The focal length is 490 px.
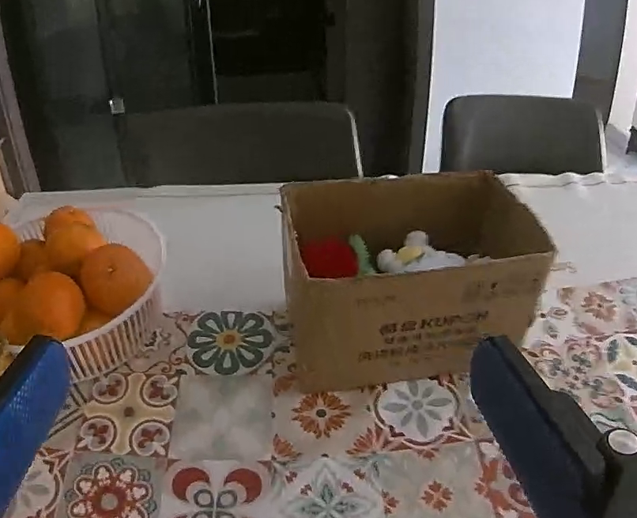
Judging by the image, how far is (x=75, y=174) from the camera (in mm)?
1769

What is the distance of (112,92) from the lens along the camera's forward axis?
62.26 inches

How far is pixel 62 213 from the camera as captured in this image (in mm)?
552

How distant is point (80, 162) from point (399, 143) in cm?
127.3

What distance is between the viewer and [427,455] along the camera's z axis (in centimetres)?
41.6

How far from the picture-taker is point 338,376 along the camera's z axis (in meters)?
0.457

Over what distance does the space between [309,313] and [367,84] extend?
5.148 feet

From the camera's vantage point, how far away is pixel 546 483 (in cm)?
8.0

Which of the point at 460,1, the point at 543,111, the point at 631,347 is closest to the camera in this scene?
the point at 631,347

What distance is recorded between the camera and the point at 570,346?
511 mm

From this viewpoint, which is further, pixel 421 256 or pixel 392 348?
pixel 421 256

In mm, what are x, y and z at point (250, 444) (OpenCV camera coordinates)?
(-59, 173, 424)

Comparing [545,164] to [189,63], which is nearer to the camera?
[545,164]

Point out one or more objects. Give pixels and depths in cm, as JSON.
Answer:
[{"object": "pale white-and-yellow plush toy", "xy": [413, 255], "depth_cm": 48.8}, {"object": "patterned tablecloth", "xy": [228, 478], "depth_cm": 39.4}]

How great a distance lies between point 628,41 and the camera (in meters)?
2.427

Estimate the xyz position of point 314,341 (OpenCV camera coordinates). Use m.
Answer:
(-0.002, 0.071, 0.419)

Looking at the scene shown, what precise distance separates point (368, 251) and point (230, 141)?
0.362m

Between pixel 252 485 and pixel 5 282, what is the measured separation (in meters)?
0.356
